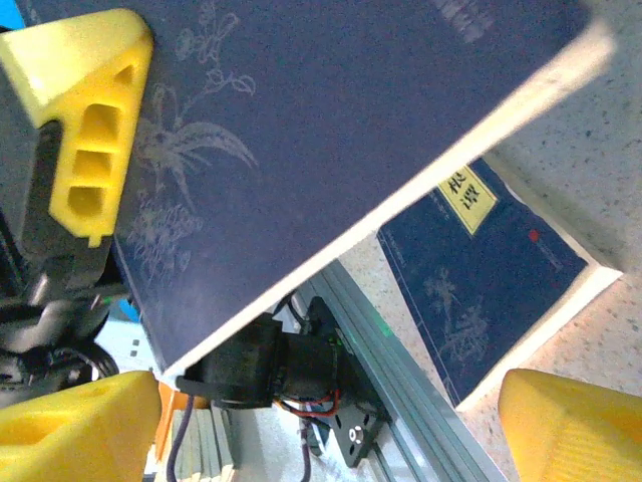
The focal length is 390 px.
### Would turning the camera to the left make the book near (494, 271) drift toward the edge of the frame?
Yes

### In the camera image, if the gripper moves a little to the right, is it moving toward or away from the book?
Toward

